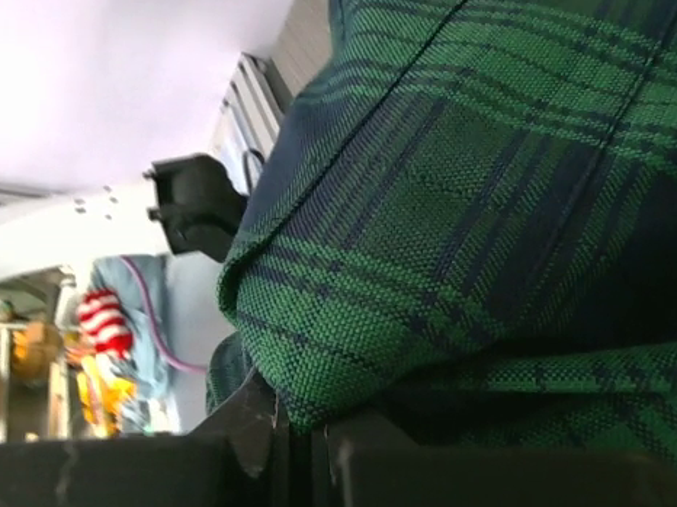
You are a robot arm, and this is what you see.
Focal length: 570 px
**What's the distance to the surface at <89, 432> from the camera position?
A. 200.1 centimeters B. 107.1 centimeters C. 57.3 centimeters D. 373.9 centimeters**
D.

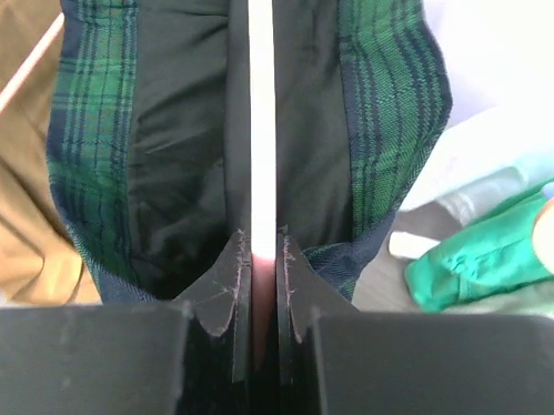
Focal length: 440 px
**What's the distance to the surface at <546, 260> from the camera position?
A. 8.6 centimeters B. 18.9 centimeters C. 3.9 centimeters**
B.

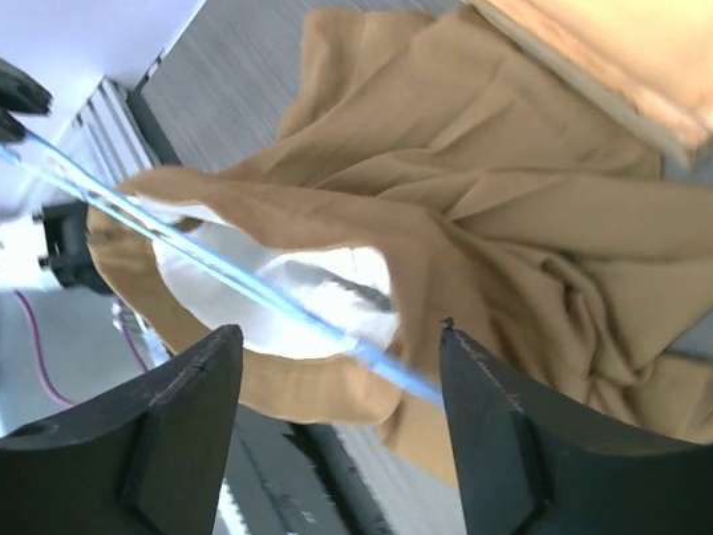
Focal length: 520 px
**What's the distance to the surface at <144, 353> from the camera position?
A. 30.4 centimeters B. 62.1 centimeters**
B.

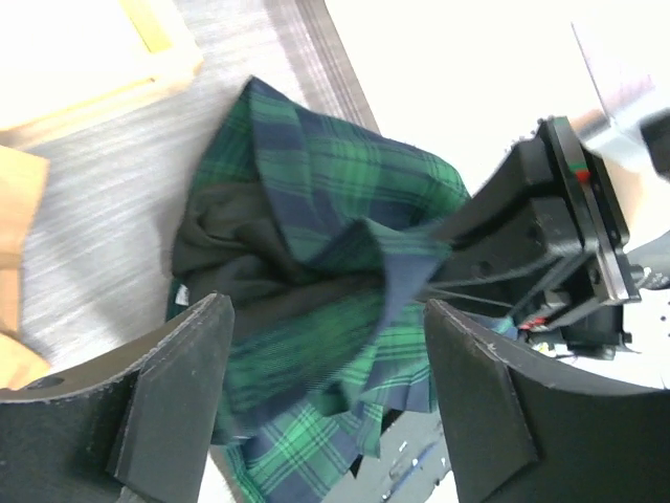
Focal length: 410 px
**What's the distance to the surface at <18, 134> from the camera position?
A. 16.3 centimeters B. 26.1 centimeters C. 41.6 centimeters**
B.

